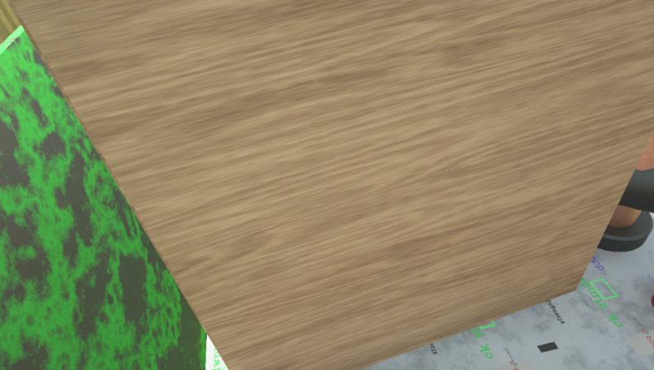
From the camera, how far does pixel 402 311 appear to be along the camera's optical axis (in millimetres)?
503

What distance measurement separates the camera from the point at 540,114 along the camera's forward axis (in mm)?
365

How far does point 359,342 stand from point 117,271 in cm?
67.9

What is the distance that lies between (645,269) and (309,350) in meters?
0.524

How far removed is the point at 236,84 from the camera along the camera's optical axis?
264 mm

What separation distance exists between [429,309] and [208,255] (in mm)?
302

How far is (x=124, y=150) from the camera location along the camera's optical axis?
26.8 cm

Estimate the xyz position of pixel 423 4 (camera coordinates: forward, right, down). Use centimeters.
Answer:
(27.0, 6.3, -11.7)

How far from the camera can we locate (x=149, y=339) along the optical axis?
1.044 metres

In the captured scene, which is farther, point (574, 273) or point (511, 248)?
point (574, 273)

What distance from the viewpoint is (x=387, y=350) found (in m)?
0.556

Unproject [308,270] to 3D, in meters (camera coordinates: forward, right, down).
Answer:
(0.401, -0.018, 0.083)

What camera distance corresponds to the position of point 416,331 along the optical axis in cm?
54.7

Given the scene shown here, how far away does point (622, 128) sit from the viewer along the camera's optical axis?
1.356ft

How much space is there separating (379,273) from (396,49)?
24.3 cm

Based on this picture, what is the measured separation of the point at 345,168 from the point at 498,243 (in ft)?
0.795

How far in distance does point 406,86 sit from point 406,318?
0.322 m

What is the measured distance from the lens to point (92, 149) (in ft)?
3.132

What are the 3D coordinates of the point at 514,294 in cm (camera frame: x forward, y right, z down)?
(56.6, 25.5, 14.8)
